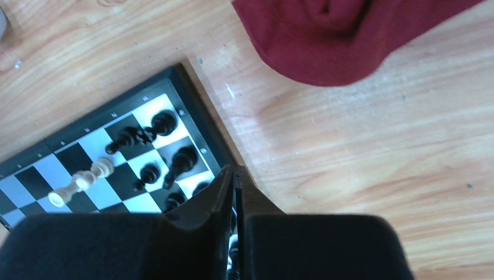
- What's the distance from my viewpoint to the board @ (38, 171)?
- 9.0 in
- From the wrist camera, does the red cloth @ (324, 41) show up left or right of the gripper?
- right
- Please report the left/right offset of the board @ (38, 171) from the gripper.
- left 7.3 in
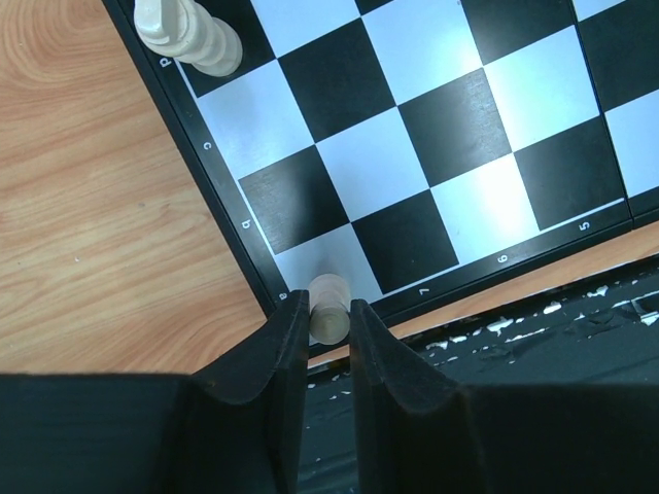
- What's the distance from my viewpoint to the board @ (429, 143)?
- 6.2 in
- From the wrist camera, does the board @ (429, 143) show up left or right of the gripper?
- right
